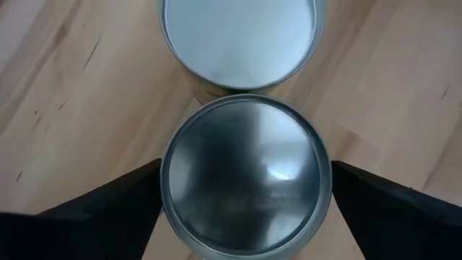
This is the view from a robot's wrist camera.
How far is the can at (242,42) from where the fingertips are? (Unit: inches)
Around 2.3 inches, I'd say.
